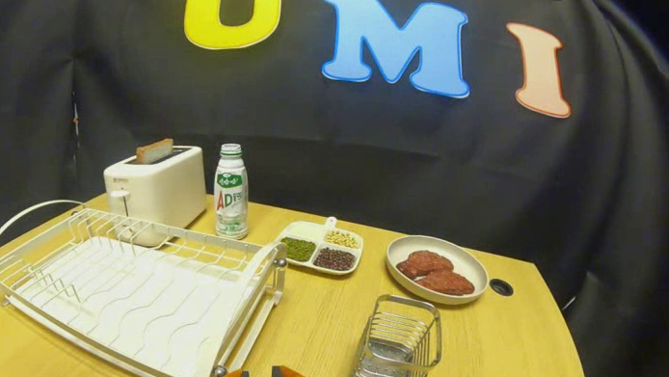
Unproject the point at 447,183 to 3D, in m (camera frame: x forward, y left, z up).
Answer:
(0.748, -0.279, 0.024)

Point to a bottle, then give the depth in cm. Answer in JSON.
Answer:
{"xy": [230, 191], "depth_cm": 53.0}

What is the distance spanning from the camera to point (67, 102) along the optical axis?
0.729 meters

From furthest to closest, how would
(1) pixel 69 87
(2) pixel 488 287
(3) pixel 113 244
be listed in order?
(1) pixel 69 87
(2) pixel 488 287
(3) pixel 113 244

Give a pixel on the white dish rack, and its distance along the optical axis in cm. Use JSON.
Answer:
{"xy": [131, 298], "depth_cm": 34.6}

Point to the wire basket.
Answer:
(396, 349)

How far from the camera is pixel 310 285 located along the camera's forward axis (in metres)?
0.468

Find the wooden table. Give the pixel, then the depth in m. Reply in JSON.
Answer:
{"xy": [25, 370], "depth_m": 0.173}

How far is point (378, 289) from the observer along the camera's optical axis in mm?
483

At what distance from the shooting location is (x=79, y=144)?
2.667 feet

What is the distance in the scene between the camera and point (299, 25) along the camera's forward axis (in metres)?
0.669

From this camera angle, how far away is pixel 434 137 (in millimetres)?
721

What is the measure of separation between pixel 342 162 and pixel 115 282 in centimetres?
57.4

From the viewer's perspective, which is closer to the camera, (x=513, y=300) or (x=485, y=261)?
(x=513, y=300)

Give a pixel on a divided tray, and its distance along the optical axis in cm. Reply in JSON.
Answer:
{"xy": [322, 249], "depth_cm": 56.4}

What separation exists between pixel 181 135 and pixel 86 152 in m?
0.404

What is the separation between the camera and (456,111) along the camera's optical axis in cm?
69.6

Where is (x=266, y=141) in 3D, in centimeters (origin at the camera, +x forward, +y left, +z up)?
(77.1, 16.3, 13.9)

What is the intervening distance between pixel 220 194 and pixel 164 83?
1.579ft

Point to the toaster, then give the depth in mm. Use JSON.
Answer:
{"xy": [155, 185], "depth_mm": 462}

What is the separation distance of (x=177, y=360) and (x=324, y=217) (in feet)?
1.686

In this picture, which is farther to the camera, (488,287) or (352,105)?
(352,105)

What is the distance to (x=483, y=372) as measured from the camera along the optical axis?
0.315m
